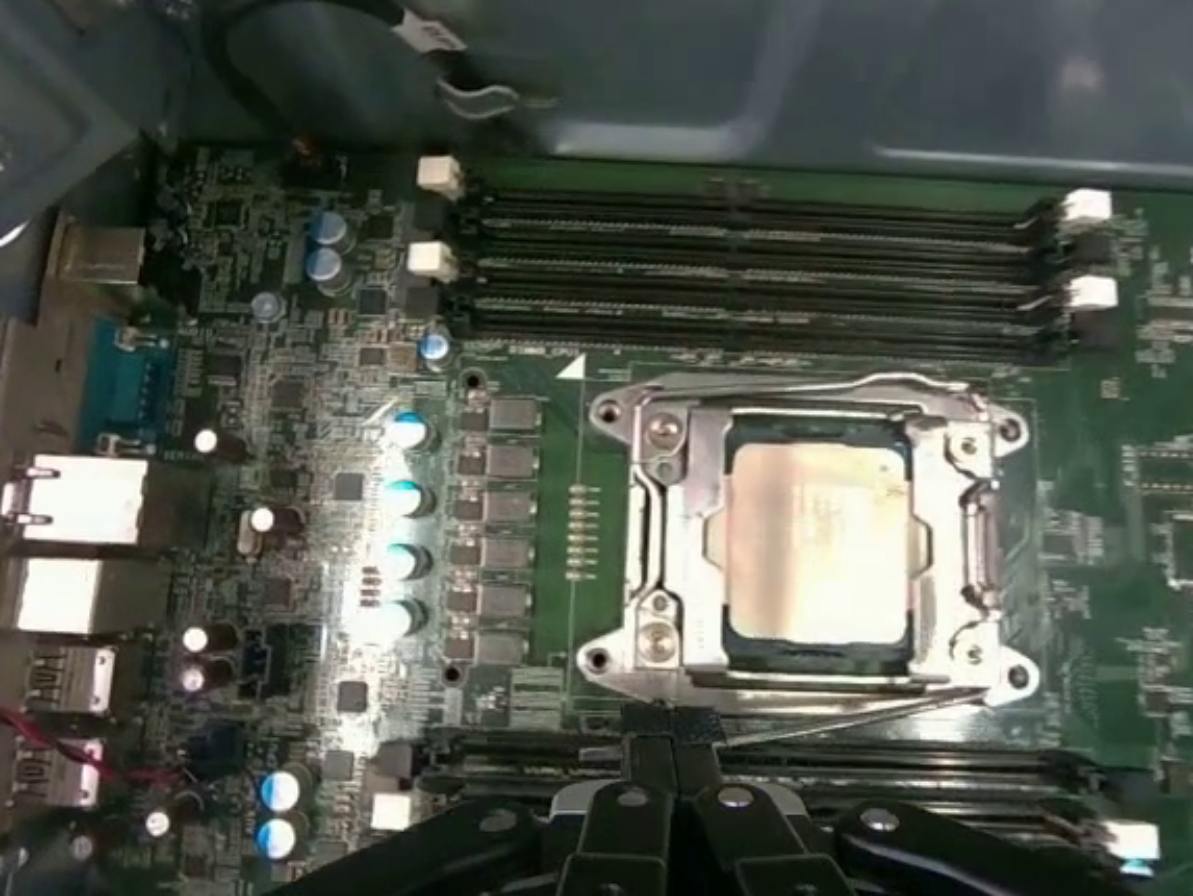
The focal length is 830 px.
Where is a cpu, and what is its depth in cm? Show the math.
Location: (817, 546)
Edges: (805, 642), (813, 442)
Size in pixels = √((813 − 805)² + (642 − 442)²) = 200 px
Real size ≈ 4.4 cm
Depth = focal length × real size ÷ size in pixels = 830 × 4.4 ÷ 200 = 18.3 cm
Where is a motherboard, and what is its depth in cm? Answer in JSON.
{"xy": [267, 538], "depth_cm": 18.8}
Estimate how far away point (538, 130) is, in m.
0.20
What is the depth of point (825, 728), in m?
0.18
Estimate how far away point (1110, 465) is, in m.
0.20
